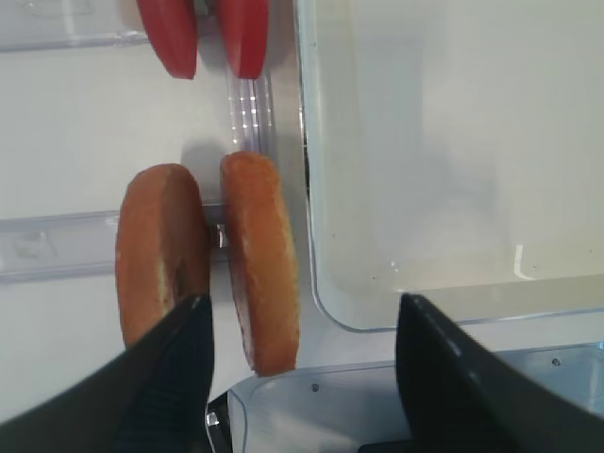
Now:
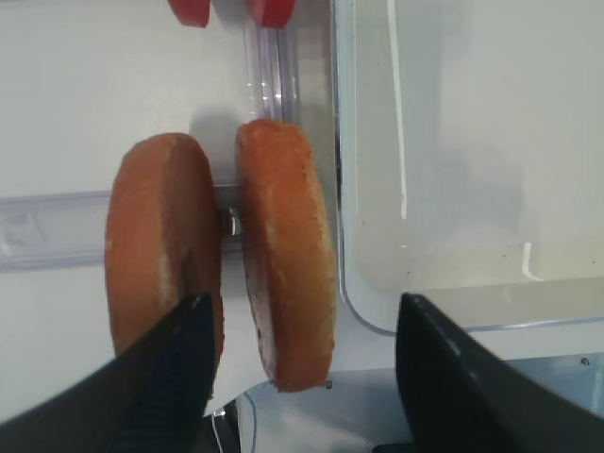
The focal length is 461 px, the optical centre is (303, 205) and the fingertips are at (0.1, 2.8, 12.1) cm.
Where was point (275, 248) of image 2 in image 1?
[249, 257]
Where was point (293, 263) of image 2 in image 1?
[264, 268]
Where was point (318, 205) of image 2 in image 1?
[284, 222]
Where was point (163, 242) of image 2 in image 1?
[161, 253]
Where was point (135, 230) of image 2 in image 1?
[139, 245]
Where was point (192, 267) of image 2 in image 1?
[185, 273]
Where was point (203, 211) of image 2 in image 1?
[194, 228]
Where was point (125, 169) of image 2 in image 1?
[130, 195]
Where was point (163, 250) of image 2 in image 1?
[161, 260]
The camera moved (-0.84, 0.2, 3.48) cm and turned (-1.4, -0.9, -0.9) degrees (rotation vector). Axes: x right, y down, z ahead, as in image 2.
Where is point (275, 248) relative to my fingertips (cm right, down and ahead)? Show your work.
In image 1: (249, 257)
Lens distortion: small
Corrected for the turn = (249, 257) rotated by (1.4, 0.9, 0.9) degrees = (256, 245)
Disparity in x = 256 - 275 = -19 px
Pixels from centre = 256 - 303 = -47 px
Depth = (focal length * move right - pixels from centre * move ahead) / disparity = (461 * (-0.84) - (-47) * 3.48) / (-19) = (-387.24 - (-163.56)) / (-19) = -223.68 / (-19) = 11.8 cm
Right of the camera = (x - centre x) * depth / focal length = (275 - 303) * 11.8 / 461 = -0.7 cm
Down from the camera = (y - centre y) * depth / focal length = (248 - 205) * 11.8 / 461 = 1.1 cm
From the fingertips = (right, down, depth) - fingertips = (-0.7, 1.1, 11.8) - (0.1, 2.8, 12.1) = (-0.8, -1.7, -0.3) cm
Would closing now pinch that exact spot? maybe
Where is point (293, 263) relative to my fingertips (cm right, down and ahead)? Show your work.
In image 1: (264, 268)
Lens distortion: small
Corrected for the turn = (264, 268) rotated by (1.4, 0.9, 0.9) degrees = (270, 256)
Disparity in x = 270 - 293 = -23 px
Pixels from centre = 270 - 303 = -33 px
Depth = (focal length * move right - pixels from centre * move ahead) / disparity = (461 * (-0.84) - (-33) * 3.48) / (-23) = (-387.24 - (-114.84)) / (-23) = -272.4 / (-23) = 11.8 cm
Right of the camera = (x - centre x) * depth / focal length = (293 - 303) * 11.8 / 461 = -0.3 cm
Down from the camera = (y - centre y) * depth / focal length = (263 - 205) * 11.8 / 461 = 1.5 cm
From the fingertips = (right, down, depth) - fingertips = (-0.3, 1.5, 11.8) - (0.1, 2.8, 12.1) = (-0.4, -1.3, -0.3) cm
Would closing now pinch that exact spot? maybe
